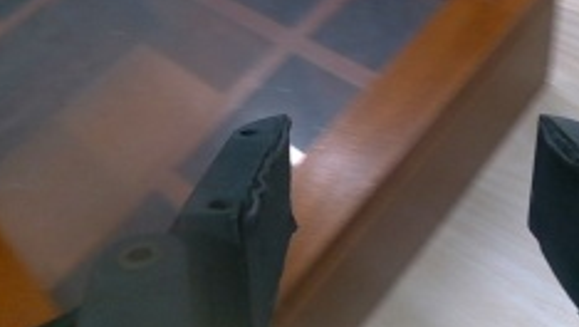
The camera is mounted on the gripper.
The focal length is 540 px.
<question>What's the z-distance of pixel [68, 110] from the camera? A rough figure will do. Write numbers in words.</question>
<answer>eight inches</answer>
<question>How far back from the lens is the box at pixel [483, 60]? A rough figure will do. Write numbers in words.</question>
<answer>six inches</answer>
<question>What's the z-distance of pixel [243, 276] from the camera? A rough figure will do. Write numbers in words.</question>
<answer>three inches</answer>
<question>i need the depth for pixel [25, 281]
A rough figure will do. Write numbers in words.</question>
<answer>seven inches</answer>
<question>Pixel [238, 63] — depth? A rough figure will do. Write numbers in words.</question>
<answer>eight inches</answer>
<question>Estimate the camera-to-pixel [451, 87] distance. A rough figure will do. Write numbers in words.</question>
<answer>six inches</answer>
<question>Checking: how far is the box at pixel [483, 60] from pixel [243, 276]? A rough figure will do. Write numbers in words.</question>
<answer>four inches</answer>
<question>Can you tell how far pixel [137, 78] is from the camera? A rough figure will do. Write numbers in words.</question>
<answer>eight inches</answer>
